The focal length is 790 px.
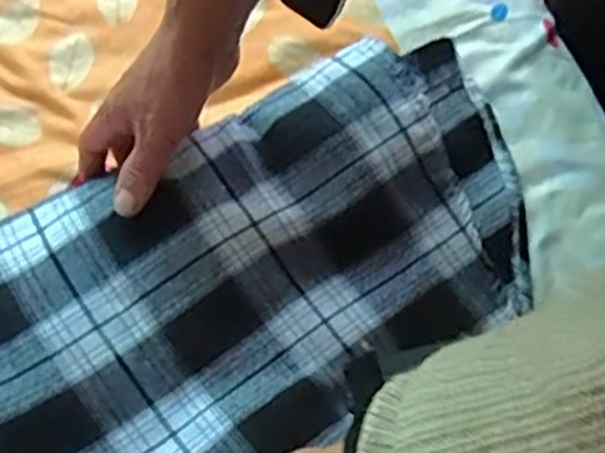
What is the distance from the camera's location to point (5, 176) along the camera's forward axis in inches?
23.31

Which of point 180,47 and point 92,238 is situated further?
point 92,238

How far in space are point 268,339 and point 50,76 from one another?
0.886 ft

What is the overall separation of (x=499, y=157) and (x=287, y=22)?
187 mm

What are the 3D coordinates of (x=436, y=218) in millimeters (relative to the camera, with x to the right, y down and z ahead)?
(92, -5, 539)

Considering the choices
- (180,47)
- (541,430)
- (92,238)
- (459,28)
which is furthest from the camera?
(459,28)

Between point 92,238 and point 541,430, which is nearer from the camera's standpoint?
point 541,430

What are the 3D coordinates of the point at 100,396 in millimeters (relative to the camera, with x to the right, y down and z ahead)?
(-123, 104, 482)

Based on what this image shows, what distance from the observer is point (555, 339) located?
28.9 cm

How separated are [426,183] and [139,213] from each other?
7.47 inches

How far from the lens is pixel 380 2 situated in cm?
60.4

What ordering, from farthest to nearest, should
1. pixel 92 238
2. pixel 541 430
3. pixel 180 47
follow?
pixel 92 238, pixel 180 47, pixel 541 430

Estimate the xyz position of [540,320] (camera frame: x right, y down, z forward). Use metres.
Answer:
(0.096, 0.038, 0.314)

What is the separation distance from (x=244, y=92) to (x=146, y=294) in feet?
0.608

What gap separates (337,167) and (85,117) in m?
0.209

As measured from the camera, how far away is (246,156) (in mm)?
523

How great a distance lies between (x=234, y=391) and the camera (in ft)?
1.623

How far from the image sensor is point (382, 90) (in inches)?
20.73

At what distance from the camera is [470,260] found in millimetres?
535

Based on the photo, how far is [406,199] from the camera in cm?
52.9

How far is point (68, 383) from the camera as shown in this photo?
1.578ft

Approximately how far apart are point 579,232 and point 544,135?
0.249ft

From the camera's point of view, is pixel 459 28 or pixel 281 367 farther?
pixel 459 28
